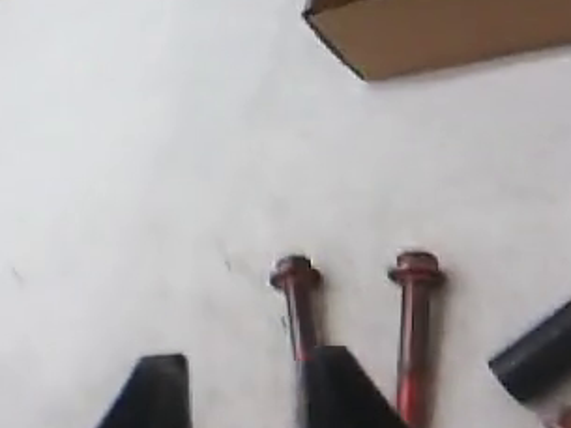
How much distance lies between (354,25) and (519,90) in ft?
0.23

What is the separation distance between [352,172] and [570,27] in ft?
0.31

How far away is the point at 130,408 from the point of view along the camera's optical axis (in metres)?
0.11

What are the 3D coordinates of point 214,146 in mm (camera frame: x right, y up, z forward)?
(-33, 31, 417)

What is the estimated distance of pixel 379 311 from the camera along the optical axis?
0.32 m

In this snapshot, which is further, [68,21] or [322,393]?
[68,21]

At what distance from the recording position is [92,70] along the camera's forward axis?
50.9cm

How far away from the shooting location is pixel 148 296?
0.39 meters

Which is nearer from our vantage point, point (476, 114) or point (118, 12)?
point (476, 114)

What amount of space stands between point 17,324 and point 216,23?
0.589 ft

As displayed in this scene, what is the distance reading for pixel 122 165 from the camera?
1.485ft

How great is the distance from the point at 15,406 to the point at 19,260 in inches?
3.36

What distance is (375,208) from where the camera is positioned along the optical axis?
13.38 inches

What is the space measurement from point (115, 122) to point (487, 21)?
0.717 feet

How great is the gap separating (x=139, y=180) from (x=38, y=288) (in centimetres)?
7.2

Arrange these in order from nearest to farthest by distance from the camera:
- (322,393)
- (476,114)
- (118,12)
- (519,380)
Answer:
(322,393) < (519,380) < (476,114) < (118,12)

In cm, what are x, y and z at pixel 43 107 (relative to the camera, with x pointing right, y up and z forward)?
(-13.9, 6.1, 51.8)

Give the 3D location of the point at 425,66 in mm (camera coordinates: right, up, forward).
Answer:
(55, 58, 359)

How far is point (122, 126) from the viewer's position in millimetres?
469

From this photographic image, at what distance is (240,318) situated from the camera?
35.3 centimetres

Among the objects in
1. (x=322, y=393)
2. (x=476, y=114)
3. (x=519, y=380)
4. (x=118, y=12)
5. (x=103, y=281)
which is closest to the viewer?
(x=322, y=393)

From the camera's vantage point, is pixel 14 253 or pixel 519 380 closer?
pixel 519 380

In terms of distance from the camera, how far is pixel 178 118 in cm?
44.4
